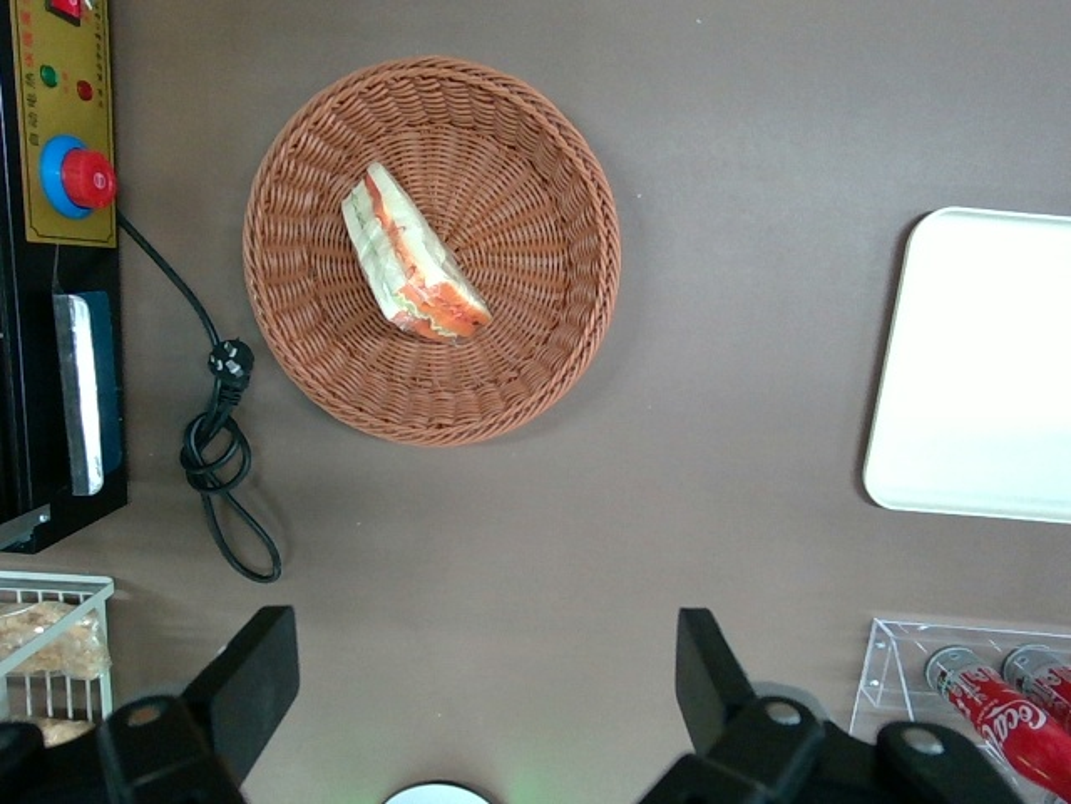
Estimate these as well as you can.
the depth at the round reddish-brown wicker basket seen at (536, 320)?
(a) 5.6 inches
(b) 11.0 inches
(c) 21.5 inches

c

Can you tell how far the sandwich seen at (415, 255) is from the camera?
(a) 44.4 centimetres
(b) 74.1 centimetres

a

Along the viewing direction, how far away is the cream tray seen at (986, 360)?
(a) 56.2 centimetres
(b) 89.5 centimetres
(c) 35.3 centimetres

a

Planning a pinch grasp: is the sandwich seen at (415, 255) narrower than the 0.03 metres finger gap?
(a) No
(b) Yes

a

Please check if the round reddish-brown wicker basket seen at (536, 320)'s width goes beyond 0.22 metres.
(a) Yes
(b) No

a

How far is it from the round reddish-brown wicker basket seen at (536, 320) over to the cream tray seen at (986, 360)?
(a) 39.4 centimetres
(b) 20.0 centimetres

a

